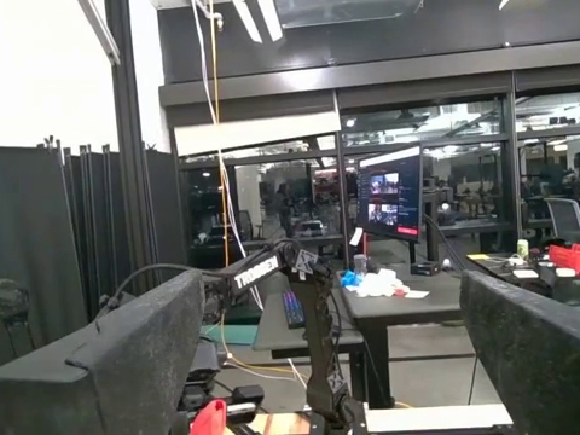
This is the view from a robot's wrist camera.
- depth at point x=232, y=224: 3633 millimetres
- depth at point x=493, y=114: 3413 millimetres
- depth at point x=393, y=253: 3291 millimetres
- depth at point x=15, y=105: 2401 millimetres
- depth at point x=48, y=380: 52 millimetres
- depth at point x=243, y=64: 3608 millimetres
